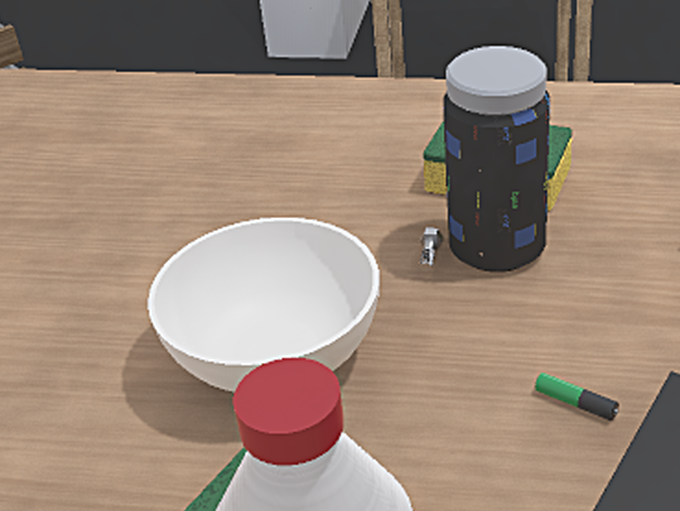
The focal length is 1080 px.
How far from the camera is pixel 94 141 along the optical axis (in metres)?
0.817

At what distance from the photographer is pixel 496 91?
0.573 metres

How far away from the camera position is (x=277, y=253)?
25.12 inches

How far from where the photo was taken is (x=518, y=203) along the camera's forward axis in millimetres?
614

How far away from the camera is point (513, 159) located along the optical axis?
1.952 feet

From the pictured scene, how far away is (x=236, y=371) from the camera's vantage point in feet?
1.771

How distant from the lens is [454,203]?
63.3 centimetres

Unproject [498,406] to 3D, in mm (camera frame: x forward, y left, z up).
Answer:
(563, -83, -79)

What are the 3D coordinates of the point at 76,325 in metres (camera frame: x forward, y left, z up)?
(0.650, 0.154, -0.041)

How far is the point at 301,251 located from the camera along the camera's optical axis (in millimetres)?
635

